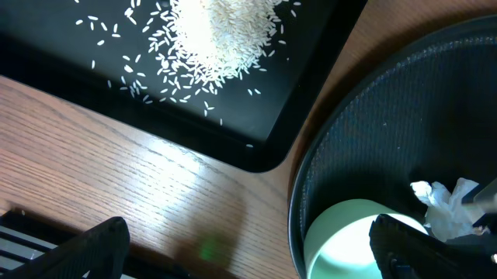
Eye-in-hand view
For someone facing the lens head-on, which arm, right or left, would have to reach across their body to touch the round tray at (408,132)?
Right
Suppose the image is mirrored so that its top and bottom trade places. Is the tissue at (449,222) then on the left or right side?
Right
